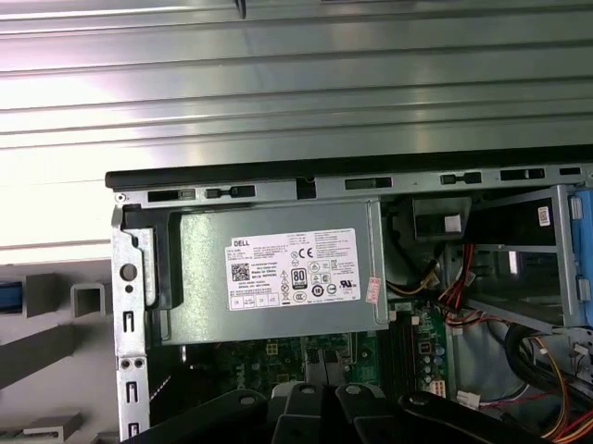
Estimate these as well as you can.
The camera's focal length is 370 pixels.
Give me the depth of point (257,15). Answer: about 38.5 centimeters
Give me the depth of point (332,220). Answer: about 21.7 centimeters
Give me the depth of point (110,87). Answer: about 37.7 centimeters
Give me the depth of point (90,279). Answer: about 36.3 centimeters
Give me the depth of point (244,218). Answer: about 21.5 centimeters
